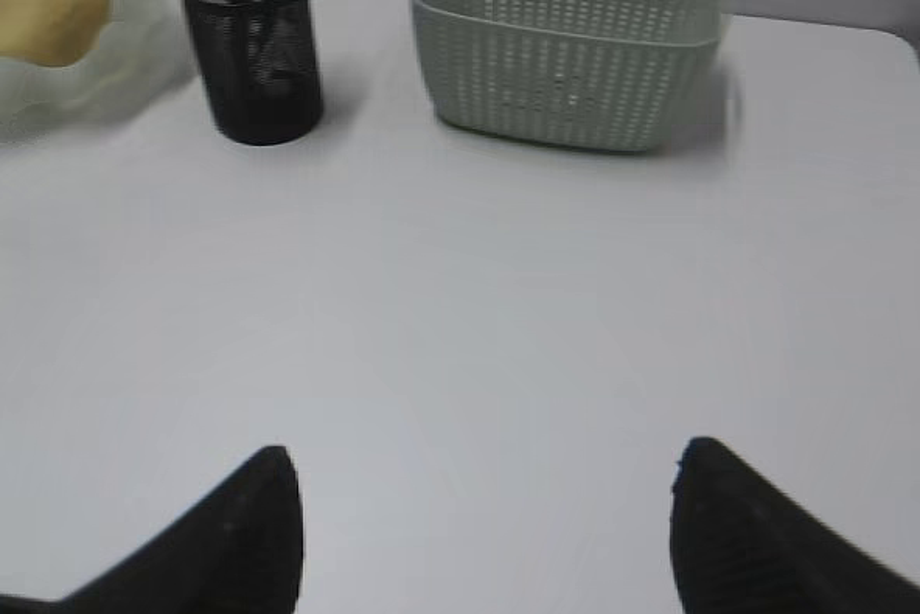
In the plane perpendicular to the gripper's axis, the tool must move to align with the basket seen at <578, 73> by 6 centimetres to the right and 3 centimetres up.
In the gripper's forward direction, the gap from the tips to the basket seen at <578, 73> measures 39 centimetres.
